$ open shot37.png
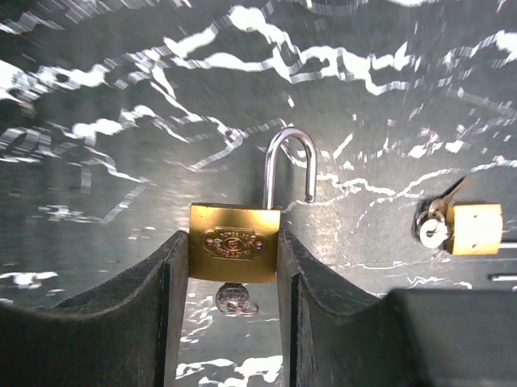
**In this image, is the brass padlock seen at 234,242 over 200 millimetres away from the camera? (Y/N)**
N

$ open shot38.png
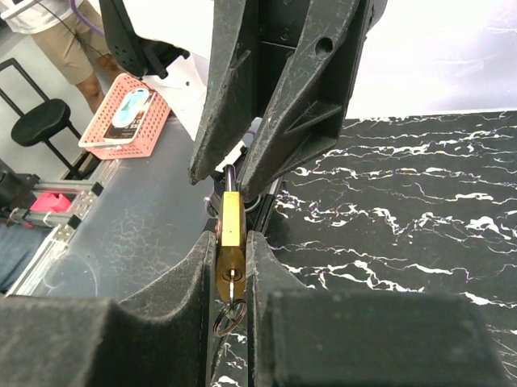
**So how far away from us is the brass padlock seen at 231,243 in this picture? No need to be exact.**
128 millimetres

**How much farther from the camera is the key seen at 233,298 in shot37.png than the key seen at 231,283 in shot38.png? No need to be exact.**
20 millimetres

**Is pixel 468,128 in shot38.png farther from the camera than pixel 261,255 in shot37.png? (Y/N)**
Y

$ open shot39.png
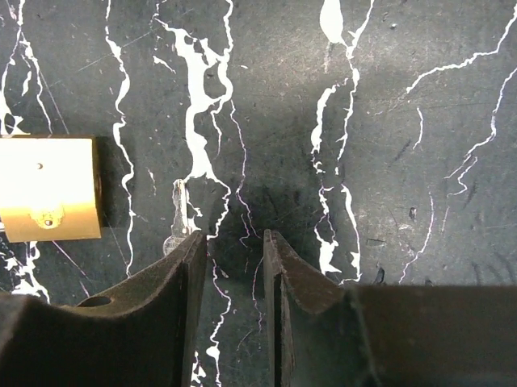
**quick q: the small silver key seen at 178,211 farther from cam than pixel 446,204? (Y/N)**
Y

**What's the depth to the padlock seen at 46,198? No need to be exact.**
147 millimetres

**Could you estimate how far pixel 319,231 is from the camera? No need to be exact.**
155 millimetres

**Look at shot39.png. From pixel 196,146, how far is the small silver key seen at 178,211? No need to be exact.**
32 millimetres

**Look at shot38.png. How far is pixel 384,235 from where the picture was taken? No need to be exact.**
583 millimetres

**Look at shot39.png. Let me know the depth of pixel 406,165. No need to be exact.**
142 millimetres

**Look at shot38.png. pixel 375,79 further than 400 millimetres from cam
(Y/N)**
Y

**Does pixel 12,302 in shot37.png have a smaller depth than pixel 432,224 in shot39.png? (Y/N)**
N

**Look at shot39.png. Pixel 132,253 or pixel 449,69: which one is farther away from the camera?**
pixel 132,253

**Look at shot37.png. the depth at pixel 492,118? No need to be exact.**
210 millimetres

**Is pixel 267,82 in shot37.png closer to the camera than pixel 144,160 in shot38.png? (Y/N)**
Y

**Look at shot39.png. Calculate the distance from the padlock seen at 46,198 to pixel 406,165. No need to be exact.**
151 millimetres

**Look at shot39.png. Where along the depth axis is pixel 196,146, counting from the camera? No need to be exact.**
156 millimetres

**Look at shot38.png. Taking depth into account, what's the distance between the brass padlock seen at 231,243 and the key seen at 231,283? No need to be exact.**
16 millimetres

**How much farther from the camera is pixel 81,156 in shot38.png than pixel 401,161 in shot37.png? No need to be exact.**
2070 millimetres

